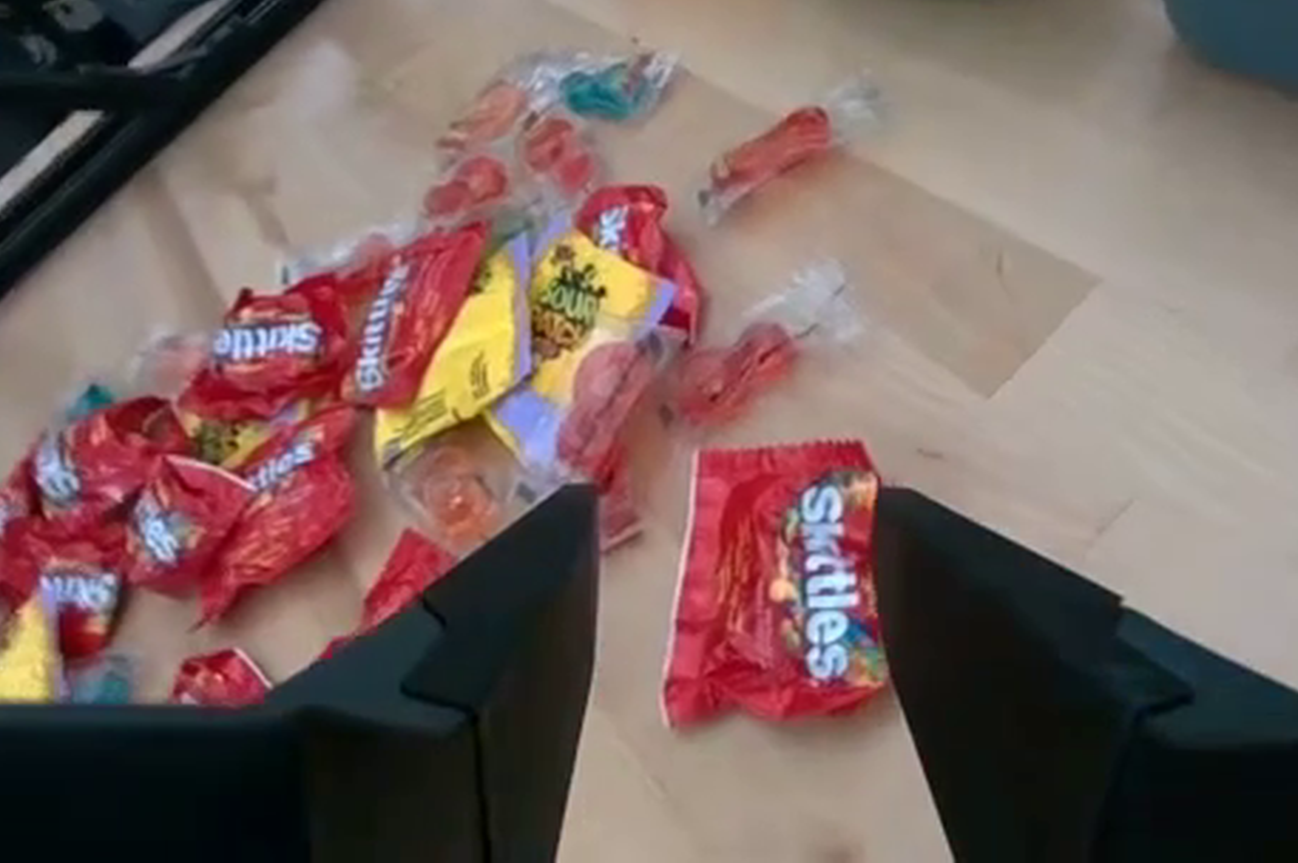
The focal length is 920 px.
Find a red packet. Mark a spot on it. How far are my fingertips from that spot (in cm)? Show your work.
Where the fingertips would meet: at (740, 515), depth ≈ 10.9 cm
Red packet: at (779, 586), depth ≈ 24.4 cm
Ahead = object depth - fingertip depth = 24.4 - 10.9 = 13.5 cm
Right of the fingertips ≈ 2.4 cm
Down from the fingertips ≈ 4.2 cm
Distance = √(ahead² + right² + down²) = √(13.5² + 2.4² + 4.2²) = 14.3 cm
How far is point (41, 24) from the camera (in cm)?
242.4
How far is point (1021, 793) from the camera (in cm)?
7.2
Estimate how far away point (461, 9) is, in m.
0.54
